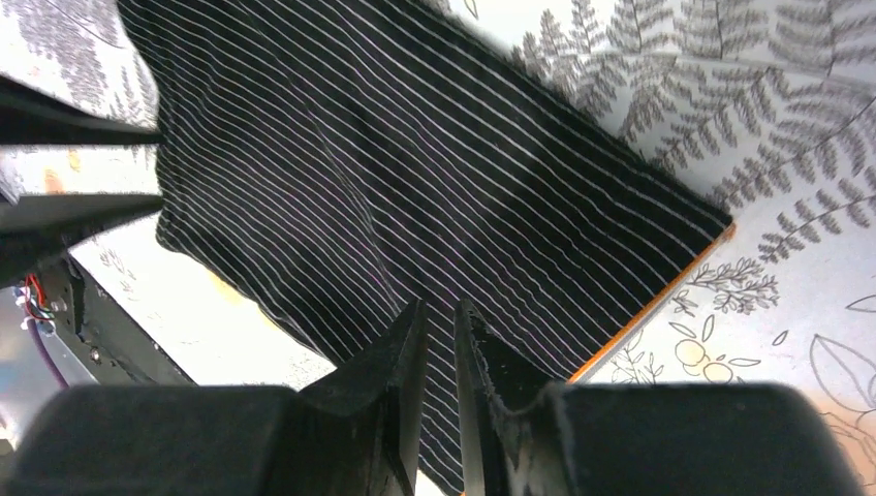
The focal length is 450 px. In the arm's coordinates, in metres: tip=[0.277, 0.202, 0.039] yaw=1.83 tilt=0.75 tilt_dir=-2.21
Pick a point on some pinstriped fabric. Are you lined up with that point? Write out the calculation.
Pinstriped fabric: at (384, 176)
Spot straight below the gripper: (476, 281)
Offset right in the picture ~ -0.041 m
Offset up in the picture ~ 0.038 m
Picture right, in the arm's axes = (cos(yaw), sin(yaw)) = (cos(1.83), sin(1.83)) = (-0.256, 0.967)
Picture up, in the arm's axes = (-sin(yaw), cos(yaw)) = (-0.967, -0.256)
Move = offset right * picture right + offset up * picture up = -0.041 * (-0.256, 0.967) + 0.038 * (-0.967, -0.256) = (-0.026, -0.049) m
New position = tip + move = (0.277, 0.202) + (-0.026, -0.049) = (0.251, 0.153) m
Length of the move = sqrt((-0.026)**2 + (-0.049)**2) = 0.055 m
Lined up (within 0.02 m)? 0.055 >= 0.02, so no
